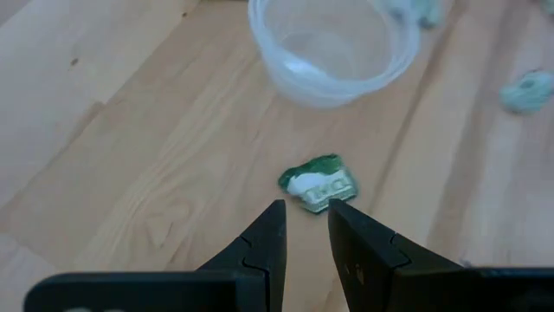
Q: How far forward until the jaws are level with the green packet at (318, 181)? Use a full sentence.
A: Ignoring sideways offset, the green packet at (318, 181) is ahead of the fingertips along the approach axis by 7.5 cm.
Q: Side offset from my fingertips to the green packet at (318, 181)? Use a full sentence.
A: The left/right displacement of the green packet at (318, 181) relative to the tool tip is 1.6 cm right.
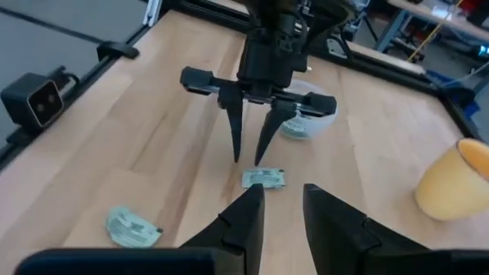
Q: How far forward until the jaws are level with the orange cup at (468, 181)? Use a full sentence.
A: Ignoring sideways offset, the orange cup at (468, 181) is ahead of the fingertips along the approach axis by 19.5 cm.
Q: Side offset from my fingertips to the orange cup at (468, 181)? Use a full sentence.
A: The left/right displacement of the orange cup at (468, 181) relative to the tool tip is 25.2 cm right.
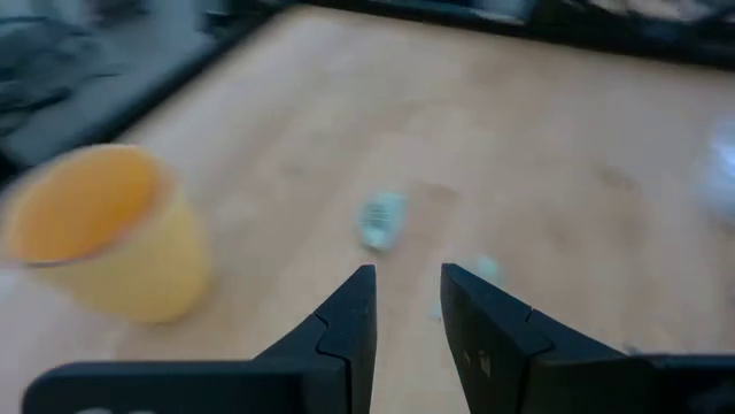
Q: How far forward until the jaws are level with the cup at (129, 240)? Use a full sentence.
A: Ignoring sideways offset, the cup at (129, 240) is ahead of the fingertips along the approach axis by 6.9 cm.
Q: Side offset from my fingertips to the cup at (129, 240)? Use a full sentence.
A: The left/right displacement of the cup at (129, 240) relative to the tool tip is 13.0 cm left.
